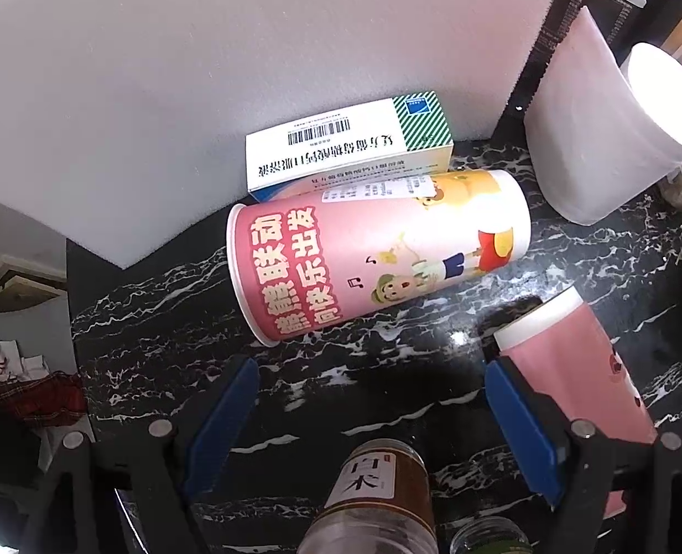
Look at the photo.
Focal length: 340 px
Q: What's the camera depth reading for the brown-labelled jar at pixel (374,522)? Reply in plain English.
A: Depth: 4.3 in.
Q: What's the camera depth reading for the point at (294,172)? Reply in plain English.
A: Depth: 7.3 in.
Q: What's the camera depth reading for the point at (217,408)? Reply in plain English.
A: Depth: 3.4 in.
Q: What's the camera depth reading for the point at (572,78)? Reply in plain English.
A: Depth: 5.6 in.
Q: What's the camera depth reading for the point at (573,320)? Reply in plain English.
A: Depth: 6.1 in.
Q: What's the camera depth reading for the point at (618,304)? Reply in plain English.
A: Depth: 8.0 in.
